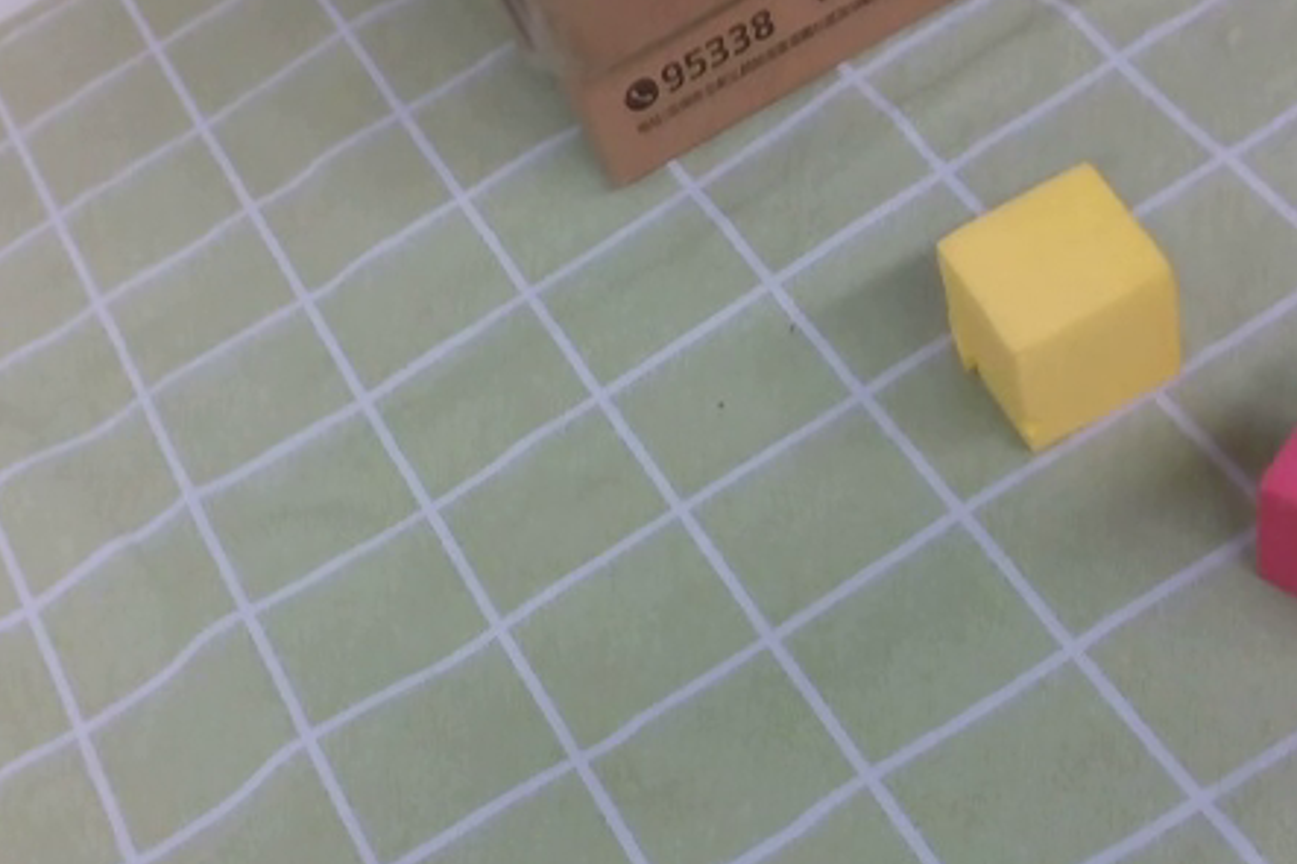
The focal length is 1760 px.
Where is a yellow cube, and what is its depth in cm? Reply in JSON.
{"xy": [1061, 288], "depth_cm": 34.6}
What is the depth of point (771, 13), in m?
0.411
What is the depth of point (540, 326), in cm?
42.3
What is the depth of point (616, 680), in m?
0.371
